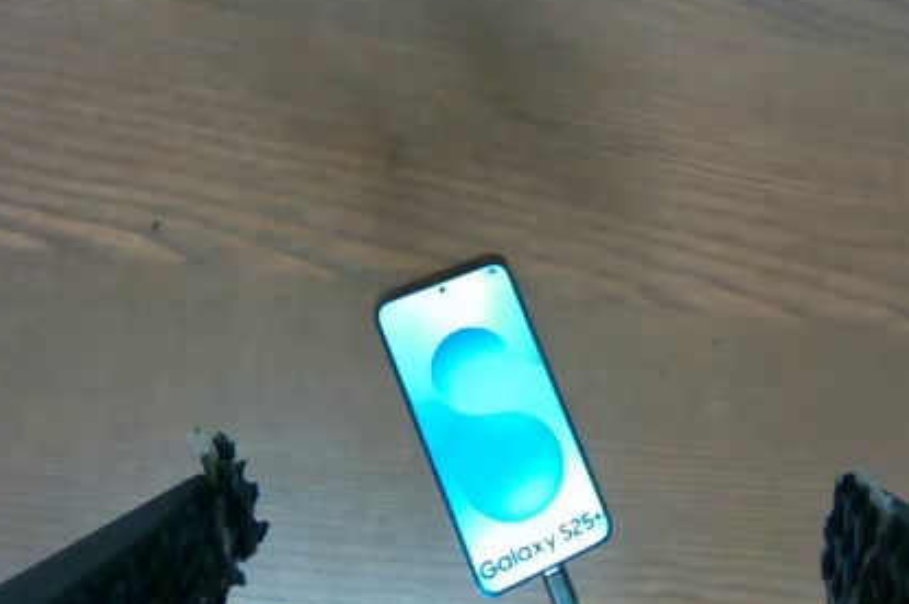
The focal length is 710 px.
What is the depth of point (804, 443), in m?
0.41
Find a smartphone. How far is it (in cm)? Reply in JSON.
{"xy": [504, 451], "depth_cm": 36.5}
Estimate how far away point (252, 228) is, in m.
0.37
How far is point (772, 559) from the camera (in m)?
0.40
